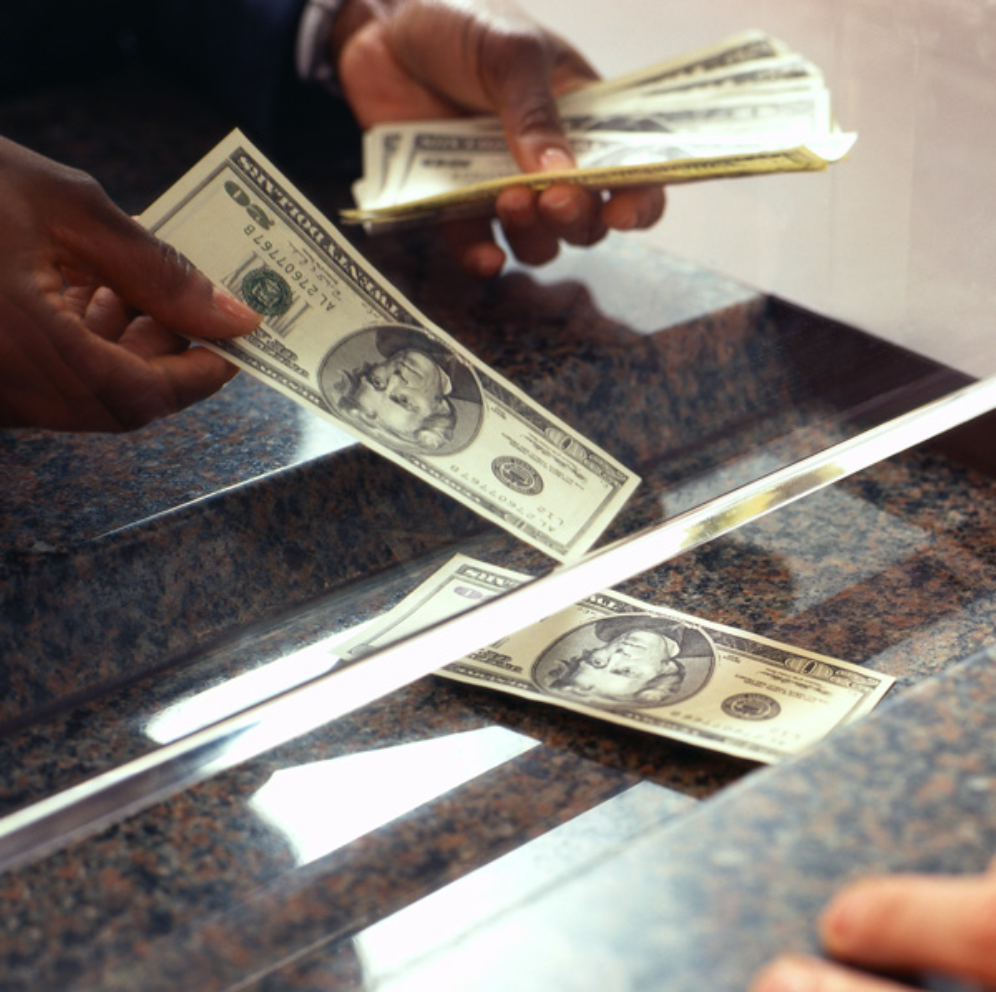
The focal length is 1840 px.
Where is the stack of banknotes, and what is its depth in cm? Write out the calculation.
Pixel: (621, 135)
Endpoints: (357, 184), (825, 95)
Size in pixels = sqrt((825 - 357)^2 + (184 - 95)^2) = 476 px
True size ≈ 14.8 cm
Distance from the camera = focal length * true size / size in pixels = 1840 * 14.8 / 476 = 57.2 cm
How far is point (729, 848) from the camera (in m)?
0.333
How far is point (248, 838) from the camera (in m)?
0.384
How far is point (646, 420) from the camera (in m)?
0.499
